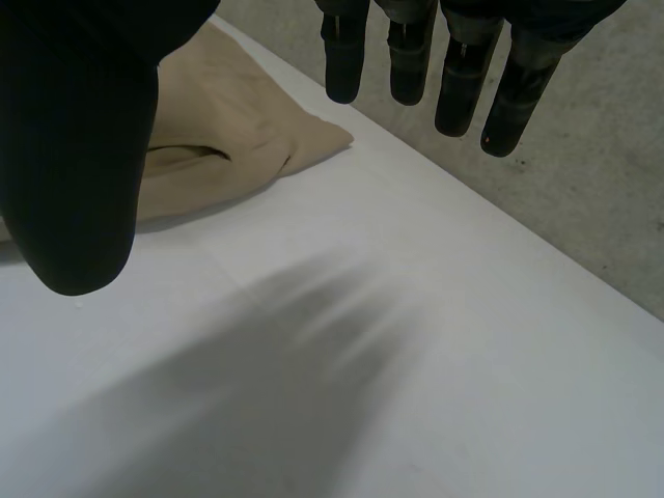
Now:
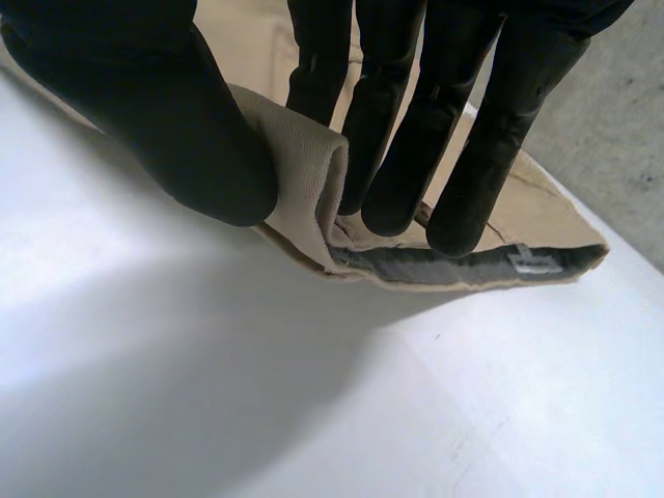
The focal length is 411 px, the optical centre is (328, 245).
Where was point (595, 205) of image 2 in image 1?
[485, 192]
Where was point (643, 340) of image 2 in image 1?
[520, 298]
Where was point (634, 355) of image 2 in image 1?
[508, 310]
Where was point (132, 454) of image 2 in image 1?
out of view
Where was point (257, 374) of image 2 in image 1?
[116, 362]
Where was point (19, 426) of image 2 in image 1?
out of view
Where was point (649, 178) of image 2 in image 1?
[523, 161]
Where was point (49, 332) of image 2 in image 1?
out of view
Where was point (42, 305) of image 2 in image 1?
out of view
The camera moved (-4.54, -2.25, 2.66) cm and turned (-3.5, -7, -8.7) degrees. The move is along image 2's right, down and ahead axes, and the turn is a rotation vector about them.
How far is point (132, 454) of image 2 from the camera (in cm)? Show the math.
Match in image 1: out of view, so can't triangulate
Depth ≈ 11.9 cm
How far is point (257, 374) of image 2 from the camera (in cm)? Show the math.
Match in image 1: (116, 362)
Lens distortion: small
Without the rotation = (116, 362) rotated by (3.5, 7, 8.7) degrees = (166, 302)
Shift in x = 166 - 257 = -91 px
Pixels from centre = 166 - 328 = -162 px
Depth = (focal length · move right - pixels from centre · move ahead) / shift = (411 · (-4.54) - (-162) · 2.66) / (-91) = (-1865.94 - (-430.92)) / (-91) = -1435.02 / (-91) = 15.8 cm
